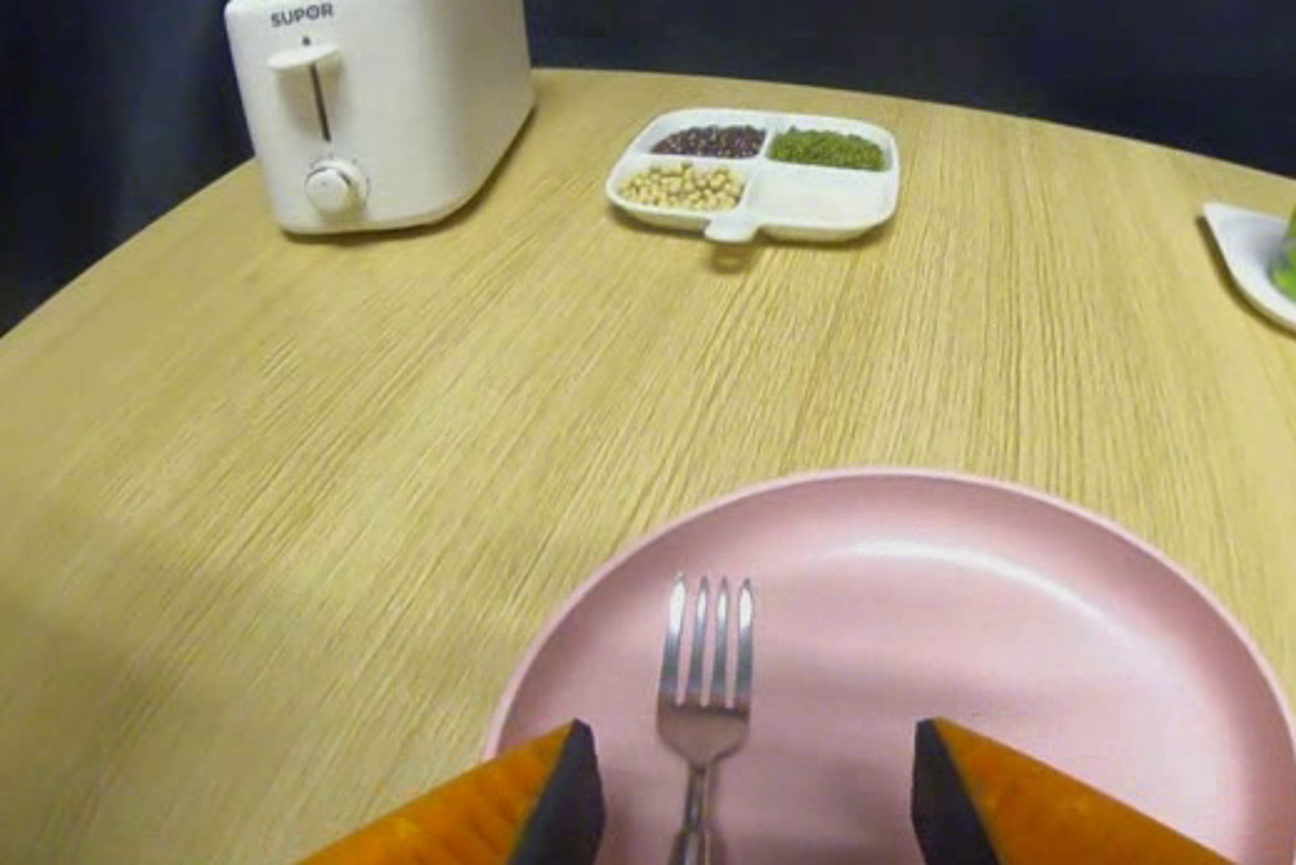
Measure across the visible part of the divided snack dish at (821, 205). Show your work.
Real span: about 16.1 cm
Edges: (606, 175), (900, 175)
Apparent span = 900 - 606 = 294 px
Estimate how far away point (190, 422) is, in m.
0.285
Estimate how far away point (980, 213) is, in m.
0.438
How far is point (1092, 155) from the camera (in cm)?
52.4
